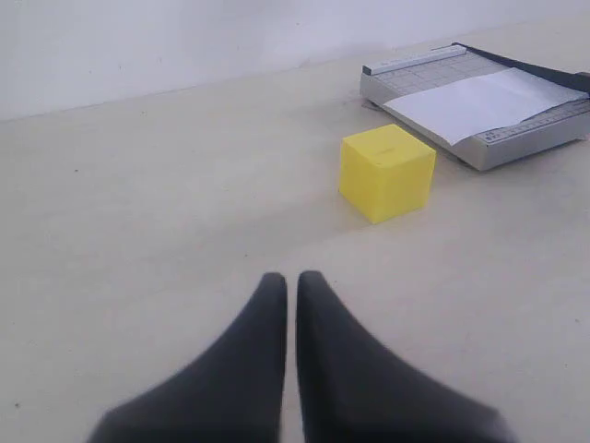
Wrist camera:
The white paper at [484, 100] lies at a distance from the yellow cube at [387, 172] of about 22.4 cm.
Measured from the camera, the yellow cube is 37.0 cm away.
Between the grey trimmer board and the white paper, the greater distance from the camera belongs to the white paper.
